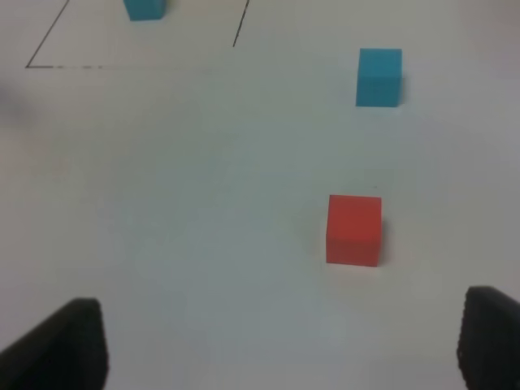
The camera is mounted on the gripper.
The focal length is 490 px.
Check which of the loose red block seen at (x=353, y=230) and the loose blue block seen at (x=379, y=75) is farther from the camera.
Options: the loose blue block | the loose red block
the loose blue block
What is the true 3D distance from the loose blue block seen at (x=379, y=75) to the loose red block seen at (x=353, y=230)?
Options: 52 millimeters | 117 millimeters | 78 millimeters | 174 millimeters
174 millimeters
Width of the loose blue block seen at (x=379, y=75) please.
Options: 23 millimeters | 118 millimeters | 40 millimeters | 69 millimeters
40 millimeters
